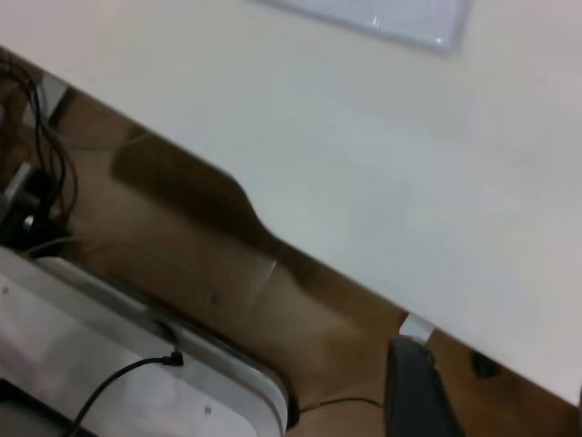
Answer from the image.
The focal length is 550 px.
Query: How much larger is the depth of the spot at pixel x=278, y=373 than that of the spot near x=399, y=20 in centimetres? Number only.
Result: 59.1
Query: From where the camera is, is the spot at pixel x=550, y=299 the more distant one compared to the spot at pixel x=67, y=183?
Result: No
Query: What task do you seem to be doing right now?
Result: No clear task can be made out, as the view just shows a mostly bare work surface, the floor and some cables.
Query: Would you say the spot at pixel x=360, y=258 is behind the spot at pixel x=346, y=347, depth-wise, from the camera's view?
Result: No
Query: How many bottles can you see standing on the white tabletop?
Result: There are no bottles on the white tabletop.
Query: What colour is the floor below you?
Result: The floor is brown.
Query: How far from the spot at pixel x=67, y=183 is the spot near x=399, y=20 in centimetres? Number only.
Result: 82.8
